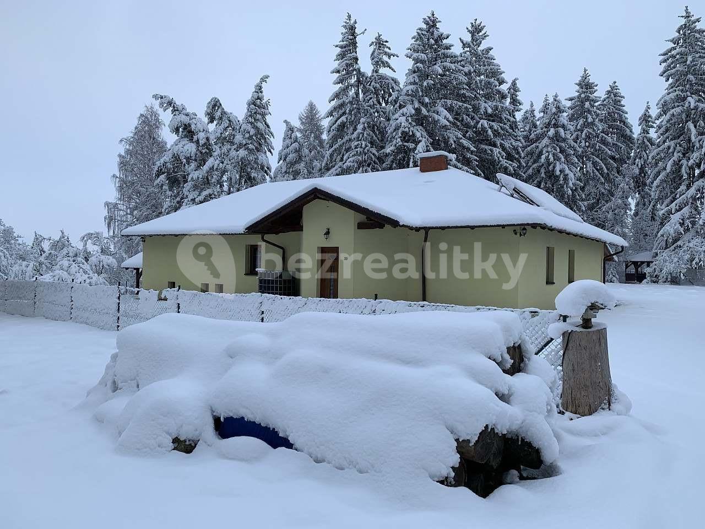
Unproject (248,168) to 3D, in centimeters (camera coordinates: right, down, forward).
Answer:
(-720, -663, 3081)

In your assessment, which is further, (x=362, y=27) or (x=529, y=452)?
(x=362, y=27)

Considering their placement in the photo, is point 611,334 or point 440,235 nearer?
point 611,334

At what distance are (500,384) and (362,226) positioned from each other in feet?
33.8

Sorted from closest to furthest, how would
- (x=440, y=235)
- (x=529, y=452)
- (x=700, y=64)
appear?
(x=529, y=452) → (x=440, y=235) → (x=700, y=64)

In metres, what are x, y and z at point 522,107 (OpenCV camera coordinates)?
(14.02, -12.98, 36.88)

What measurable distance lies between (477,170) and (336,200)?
18.2 m

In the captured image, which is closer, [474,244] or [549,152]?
[474,244]

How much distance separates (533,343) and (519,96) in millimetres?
35029

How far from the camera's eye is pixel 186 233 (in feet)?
58.8

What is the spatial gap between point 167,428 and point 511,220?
34.7 ft

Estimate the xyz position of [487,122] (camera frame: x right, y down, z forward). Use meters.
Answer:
(8.99, -9.43, 29.70)

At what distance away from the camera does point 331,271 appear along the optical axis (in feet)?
47.6

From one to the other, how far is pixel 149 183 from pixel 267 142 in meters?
10.2

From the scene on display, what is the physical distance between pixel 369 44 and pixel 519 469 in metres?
30.3

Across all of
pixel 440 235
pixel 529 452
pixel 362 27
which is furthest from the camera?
pixel 362 27

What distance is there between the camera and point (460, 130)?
29.8 meters

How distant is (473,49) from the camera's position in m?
32.6

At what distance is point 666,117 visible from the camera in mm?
25688

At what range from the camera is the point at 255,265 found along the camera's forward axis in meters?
18.0

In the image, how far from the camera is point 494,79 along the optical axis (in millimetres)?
32344

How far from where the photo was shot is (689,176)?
25984 mm

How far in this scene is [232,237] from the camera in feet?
59.1
